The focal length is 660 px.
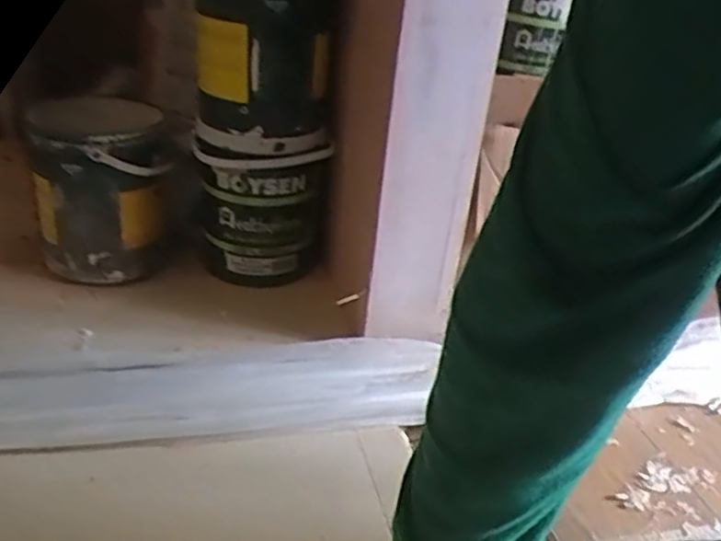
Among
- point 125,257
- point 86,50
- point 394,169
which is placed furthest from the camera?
point 125,257

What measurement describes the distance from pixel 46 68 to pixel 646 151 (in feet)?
2.62

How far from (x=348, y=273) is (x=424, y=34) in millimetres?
430

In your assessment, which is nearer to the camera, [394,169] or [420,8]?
[420,8]

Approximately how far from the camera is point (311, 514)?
59.2cm

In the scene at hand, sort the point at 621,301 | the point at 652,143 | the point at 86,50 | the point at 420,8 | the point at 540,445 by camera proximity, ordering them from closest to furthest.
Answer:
the point at 652,143 → the point at 621,301 → the point at 540,445 → the point at 420,8 → the point at 86,50

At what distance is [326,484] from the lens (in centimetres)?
62.8

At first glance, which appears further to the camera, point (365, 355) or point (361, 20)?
point (361, 20)

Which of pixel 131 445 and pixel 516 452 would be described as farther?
pixel 131 445

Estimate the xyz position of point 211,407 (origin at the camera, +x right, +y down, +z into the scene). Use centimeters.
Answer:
(-14.6, 13.4, 64.9)

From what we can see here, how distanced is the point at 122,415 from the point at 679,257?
524mm

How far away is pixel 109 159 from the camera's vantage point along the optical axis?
0.79 m

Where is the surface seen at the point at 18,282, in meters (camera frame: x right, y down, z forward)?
(-0.430, 0.016, 0.835)

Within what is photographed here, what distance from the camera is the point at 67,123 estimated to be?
0.80 meters

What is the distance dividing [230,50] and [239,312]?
0.34m

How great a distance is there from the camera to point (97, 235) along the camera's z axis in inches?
32.65

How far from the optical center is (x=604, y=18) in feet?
0.78

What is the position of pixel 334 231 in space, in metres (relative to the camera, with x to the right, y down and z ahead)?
(-0.037, -0.055, 0.939)

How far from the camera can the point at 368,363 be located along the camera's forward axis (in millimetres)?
722

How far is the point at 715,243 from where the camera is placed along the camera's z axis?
255 millimetres

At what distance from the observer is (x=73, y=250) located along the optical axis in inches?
32.77

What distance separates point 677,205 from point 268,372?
510 mm

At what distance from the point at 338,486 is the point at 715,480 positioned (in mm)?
388
